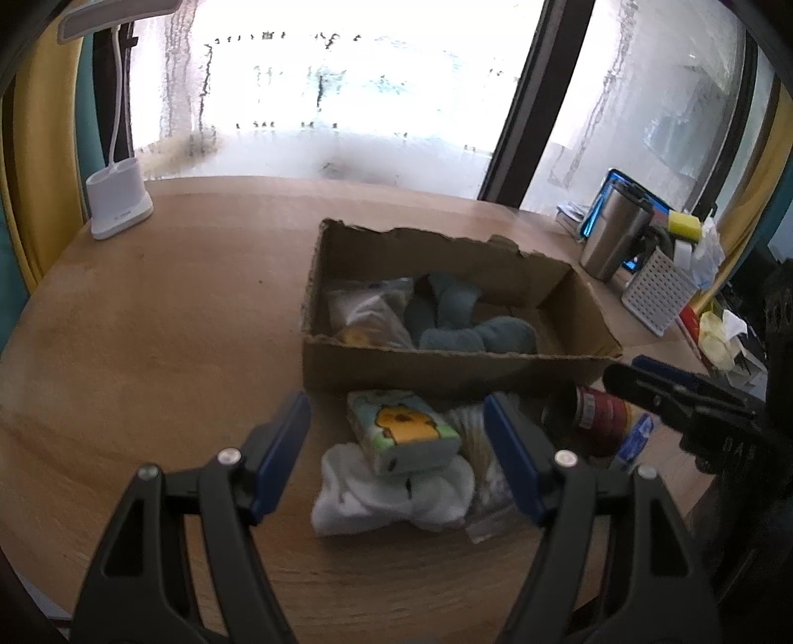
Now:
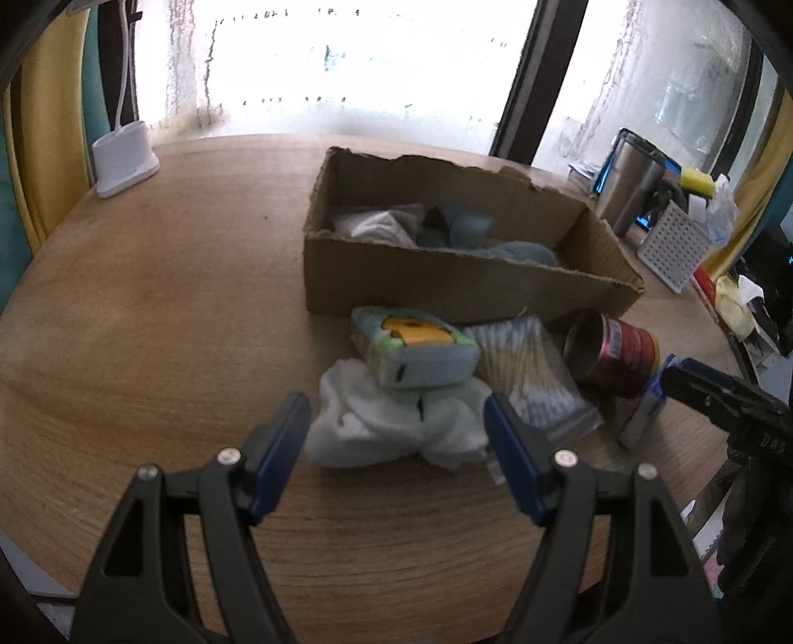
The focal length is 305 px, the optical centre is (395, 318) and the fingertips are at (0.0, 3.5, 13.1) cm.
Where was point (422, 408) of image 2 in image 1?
[410, 487]
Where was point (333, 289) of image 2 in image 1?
[330, 376]
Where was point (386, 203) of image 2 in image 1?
[378, 277]
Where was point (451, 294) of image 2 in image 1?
[438, 379]
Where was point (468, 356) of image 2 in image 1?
[450, 446]
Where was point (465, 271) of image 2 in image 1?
[451, 366]
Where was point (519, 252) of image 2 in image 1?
[502, 332]
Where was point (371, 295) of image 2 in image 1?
[366, 379]
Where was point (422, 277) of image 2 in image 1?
[411, 369]
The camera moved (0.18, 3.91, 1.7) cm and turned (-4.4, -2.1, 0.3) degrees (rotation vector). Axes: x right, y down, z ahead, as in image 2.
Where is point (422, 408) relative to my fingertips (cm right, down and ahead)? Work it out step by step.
Match in image 1: (410, 487)
Lens distortion: too large to triangulate
Depth ≈ 13.9 cm
Right of the camera = (x - centre x) · depth / focal length = (422 - 395) · 13.9 / 305 = 1.2 cm
Down from the camera = (y - centre y) · depth / focal length = (408 - 318) · 13.9 / 305 = 4.1 cm
Offset = (right, down, depth) - fingertips = (1.2, 4.1, 13.9) - (0.0, 3.5, 13.1) = (1.2, 0.6, 0.8) cm
Is that point where the fingertips would close? maybe
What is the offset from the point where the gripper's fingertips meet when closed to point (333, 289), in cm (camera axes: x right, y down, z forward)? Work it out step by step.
Match in image 1: (330, 376)
Lens distortion: small
Without the rotation = (330, 376) rotated by (4.4, 2.1, -0.3) degrees = (343, 352)
Disparity in y = 352 - 289 = 63 px
Pixels from centre = 352 - 318 = 34 px
Depth = (focal length · move down - pixels from centre · move ahead) / disparity = (305 · 3.91 - 34 · 1.7) / 63 = (1192.55 - 57.8) / 63 = 1134.75 / 63 = 18.0 cm
Right of the camera = (x - centre x) · depth / focal length = (333 - 395) · 18.0 / 305 = -3.7 cm
Down from the camera = (y - centre y) · depth / focal length = (289 - 318) · 18.0 / 305 = -1.7 cm
Offset = (right, down, depth) - fingertips = (-3.7, -1.7, 18.0) - (0.0, 3.5, 13.1) = (-3.7, -5.2, 4.9) cm
Is that point where the fingertips would close? no
